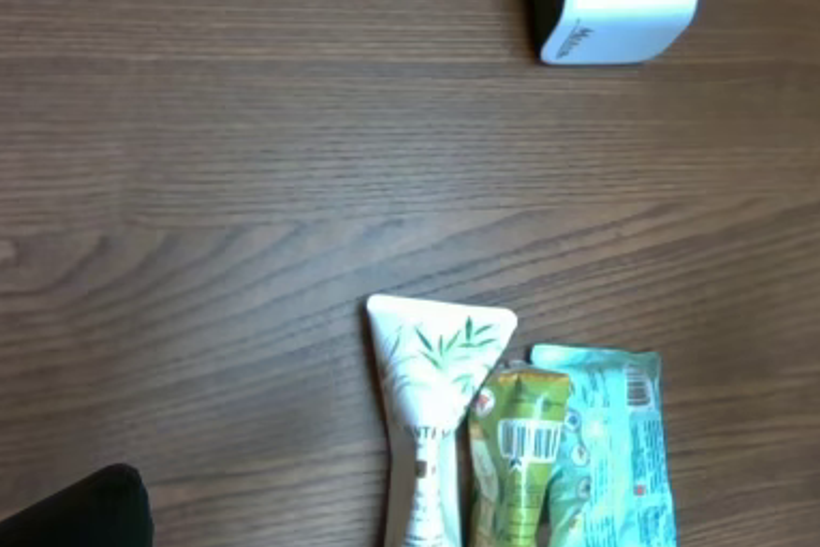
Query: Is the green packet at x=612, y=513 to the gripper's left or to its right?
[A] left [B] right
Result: B
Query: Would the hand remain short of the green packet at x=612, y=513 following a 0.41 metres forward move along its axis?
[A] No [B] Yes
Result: A
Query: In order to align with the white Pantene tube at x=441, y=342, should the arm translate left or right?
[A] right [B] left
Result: B
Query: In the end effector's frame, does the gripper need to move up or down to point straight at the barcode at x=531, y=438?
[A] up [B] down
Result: B
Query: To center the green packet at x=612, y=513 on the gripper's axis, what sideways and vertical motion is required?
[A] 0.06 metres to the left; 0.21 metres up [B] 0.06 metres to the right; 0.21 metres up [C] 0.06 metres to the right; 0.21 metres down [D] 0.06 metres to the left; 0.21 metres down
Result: C
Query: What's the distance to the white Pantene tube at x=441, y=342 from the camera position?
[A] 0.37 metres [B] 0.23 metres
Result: A
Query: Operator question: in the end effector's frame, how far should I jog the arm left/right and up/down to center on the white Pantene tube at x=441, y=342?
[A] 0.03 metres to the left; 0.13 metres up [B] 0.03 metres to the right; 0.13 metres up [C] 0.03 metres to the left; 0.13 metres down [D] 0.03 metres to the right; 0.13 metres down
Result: C
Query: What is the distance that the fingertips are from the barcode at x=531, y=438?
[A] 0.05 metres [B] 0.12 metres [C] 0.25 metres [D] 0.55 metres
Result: C
